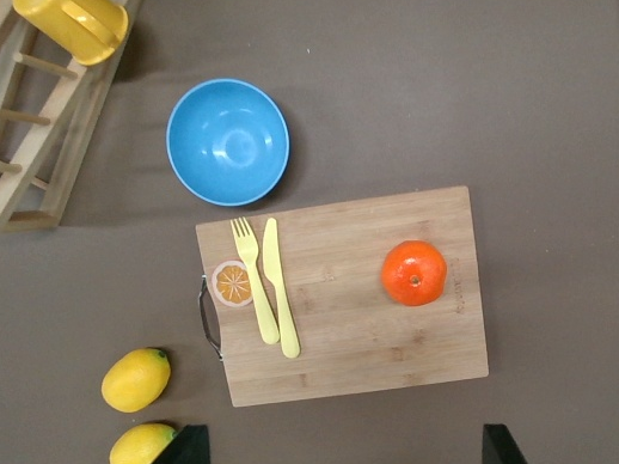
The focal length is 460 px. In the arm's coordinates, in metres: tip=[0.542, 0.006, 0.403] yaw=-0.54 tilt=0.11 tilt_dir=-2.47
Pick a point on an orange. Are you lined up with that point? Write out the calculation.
Orange: at (414, 273)
Spot straight below the gripper: (381, 248)
Gap right in the picture ≈ 0.037 m
Gap up in the picture ≈ -0.017 m
Picture right, in the arm's axes = (cos(yaw), sin(yaw)) = (cos(-0.54), sin(-0.54)) = (0.858, -0.514)
Picture up, in the arm's axes = (-sin(yaw), cos(yaw)) = (0.514, 0.858)
Move = gap right * picture right + gap up * picture up = 0.037 * (0.858, -0.514) + (-0.017) * (0.514, 0.858) = (0.023, -0.034) m
Goal = tip + move = (0.542, 0.006) + (0.023, -0.034) = (0.565, -0.028) m
Distance to move = sqrt(0.023^2 + (-0.034)^2) = 0.041 m
Lined up (within 0.02 m)? 0.041 >= 0.02, so no
